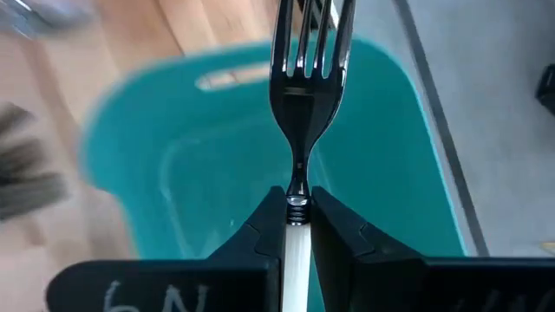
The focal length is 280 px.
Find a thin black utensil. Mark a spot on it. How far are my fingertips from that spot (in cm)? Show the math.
Where the fingertips would meet: at (303, 202), depth ~ 10.9 cm
Thin black utensil: at (305, 96), depth ~ 9.6 cm
Forward = object depth - fingertip depth = 9.6 - 10.9 = -1.3 cm
Right of the fingertips ~ 0.0 cm
Down from the fingertips ~ -3.8 cm
Distance = sqrt(forward**2 + right**2 + down**2) = sqrt((-1.3)**2 + 0.0**2 + (-3.8)**2) = 4.0 cm
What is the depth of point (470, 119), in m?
1.54
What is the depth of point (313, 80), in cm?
9.6
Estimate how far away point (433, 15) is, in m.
1.51
